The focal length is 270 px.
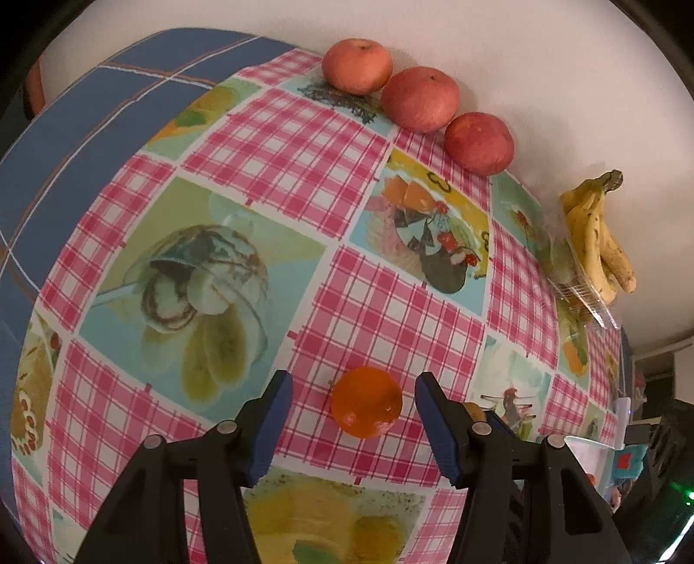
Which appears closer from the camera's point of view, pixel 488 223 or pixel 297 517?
pixel 297 517

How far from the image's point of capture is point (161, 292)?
114 mm

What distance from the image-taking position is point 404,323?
159 millimetres

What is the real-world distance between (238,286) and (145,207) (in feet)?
0.272

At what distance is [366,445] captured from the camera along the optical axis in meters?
0.133

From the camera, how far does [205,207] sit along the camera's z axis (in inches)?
5.18

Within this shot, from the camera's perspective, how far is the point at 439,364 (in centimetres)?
16.2

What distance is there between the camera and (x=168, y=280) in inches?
4.58

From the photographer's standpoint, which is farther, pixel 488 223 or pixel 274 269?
pixel 488 223

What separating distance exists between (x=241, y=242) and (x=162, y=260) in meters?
0.047

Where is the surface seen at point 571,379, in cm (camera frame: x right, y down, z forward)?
(25.2, 8.5, 21.9)

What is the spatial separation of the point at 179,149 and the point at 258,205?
80 millimetres

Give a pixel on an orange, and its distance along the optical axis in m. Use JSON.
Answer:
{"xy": [367, 401], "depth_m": 0.115}

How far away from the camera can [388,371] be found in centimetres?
14.9

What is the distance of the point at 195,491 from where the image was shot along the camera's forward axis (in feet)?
0.308

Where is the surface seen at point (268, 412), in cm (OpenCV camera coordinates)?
(-2.7, 3.4, 7.7)

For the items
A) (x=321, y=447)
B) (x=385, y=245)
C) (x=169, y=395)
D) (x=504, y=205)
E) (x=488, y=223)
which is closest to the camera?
(x=169, y=395)

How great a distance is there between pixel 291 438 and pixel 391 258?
120 millimetres
